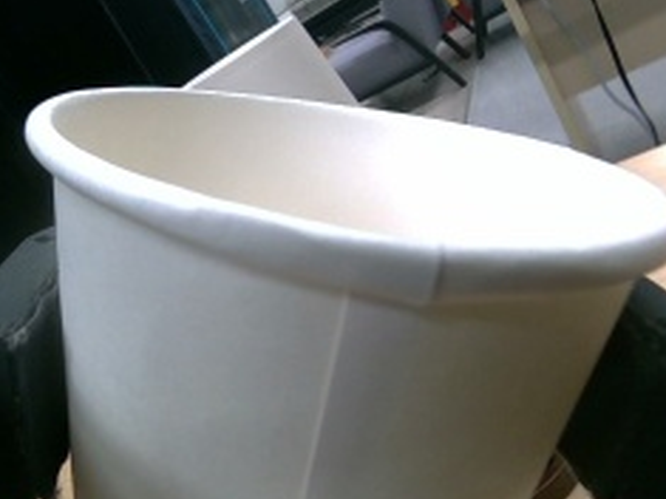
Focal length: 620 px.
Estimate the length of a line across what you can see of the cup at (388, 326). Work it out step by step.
Physical size ~ 5.6 cm
Endpoints: (63, 326), (613, 326)
Size in the image = 613 - 63 = 550 px
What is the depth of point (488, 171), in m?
0.096
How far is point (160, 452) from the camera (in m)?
0.061
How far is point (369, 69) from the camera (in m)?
3.250
